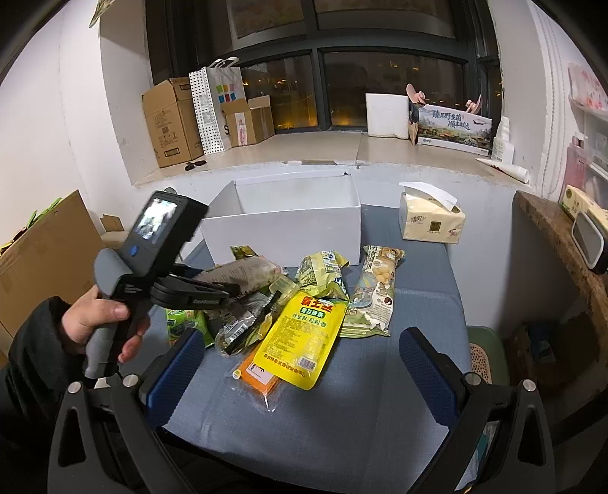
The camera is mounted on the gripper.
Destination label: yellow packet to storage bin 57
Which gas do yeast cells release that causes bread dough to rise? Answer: Carbon dioxide
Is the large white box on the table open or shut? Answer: Open
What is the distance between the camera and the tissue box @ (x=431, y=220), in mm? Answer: about 415 mm
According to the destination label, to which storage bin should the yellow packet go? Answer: Storage bin 57
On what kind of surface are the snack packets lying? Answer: The packets are lying on a table with a blue-grey covering.
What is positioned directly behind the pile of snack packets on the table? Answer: A white box
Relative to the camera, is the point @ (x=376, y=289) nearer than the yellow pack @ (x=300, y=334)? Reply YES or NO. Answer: NO
